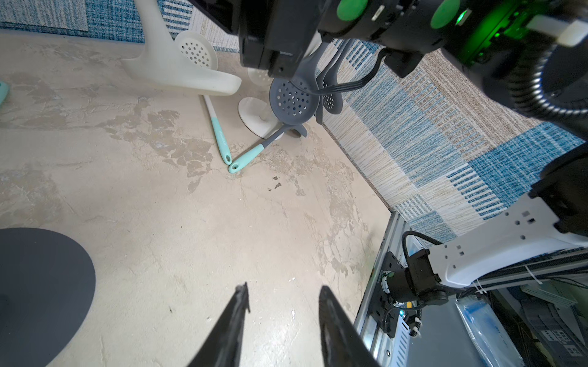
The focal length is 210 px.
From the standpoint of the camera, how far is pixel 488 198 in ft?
1.866

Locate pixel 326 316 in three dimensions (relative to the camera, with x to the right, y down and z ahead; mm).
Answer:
(17, 51, 80)

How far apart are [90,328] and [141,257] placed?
0.074 m

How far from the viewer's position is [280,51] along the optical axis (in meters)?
0.095

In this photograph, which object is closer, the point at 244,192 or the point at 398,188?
the point at 244,192

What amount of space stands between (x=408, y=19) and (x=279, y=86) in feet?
1.067

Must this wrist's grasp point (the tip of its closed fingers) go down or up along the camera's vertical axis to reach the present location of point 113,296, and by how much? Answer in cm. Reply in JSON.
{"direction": "down", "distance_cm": 7.6}

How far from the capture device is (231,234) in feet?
1.140

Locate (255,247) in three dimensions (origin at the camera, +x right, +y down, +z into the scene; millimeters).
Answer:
(-50, 114, 361)

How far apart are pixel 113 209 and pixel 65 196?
0.167 feet

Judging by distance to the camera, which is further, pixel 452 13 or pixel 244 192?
pixel 244 192

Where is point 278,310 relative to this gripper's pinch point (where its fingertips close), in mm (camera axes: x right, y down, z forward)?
(-9, 148, 233)

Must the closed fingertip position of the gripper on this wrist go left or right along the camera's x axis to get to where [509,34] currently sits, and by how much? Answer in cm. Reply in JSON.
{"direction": "right", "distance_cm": 13.2}

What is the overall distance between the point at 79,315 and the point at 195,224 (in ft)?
0.485

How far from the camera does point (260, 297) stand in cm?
32.2

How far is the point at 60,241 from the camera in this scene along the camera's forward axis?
0.750 ft

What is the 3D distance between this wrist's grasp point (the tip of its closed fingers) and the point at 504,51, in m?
0.179

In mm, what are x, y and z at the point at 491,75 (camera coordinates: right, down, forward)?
(131, -61, 129)

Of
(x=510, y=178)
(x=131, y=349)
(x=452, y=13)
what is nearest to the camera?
(x=452, y=13)

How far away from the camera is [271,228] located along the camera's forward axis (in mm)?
400

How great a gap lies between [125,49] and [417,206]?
0.879 metres

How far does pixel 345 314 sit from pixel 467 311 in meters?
0.809

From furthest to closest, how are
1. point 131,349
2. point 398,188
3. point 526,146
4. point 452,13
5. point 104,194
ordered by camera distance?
point 398,188 → point 526,146 → point 104,194 → point 131,349 → point 452,13

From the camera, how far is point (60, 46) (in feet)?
1.123

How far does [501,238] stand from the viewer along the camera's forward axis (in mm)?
302

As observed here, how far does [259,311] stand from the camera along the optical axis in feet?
1.026
